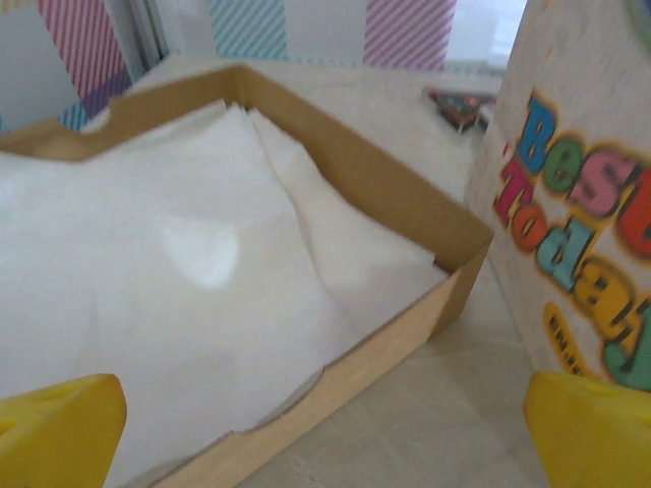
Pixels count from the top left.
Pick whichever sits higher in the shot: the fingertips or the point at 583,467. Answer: the fingertips
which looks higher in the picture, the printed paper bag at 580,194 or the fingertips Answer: the printed paper bag at 580,194
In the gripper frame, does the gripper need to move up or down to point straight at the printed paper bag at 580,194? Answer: up
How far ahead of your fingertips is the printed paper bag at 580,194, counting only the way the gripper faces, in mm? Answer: 61 mm
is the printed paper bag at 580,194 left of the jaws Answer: no
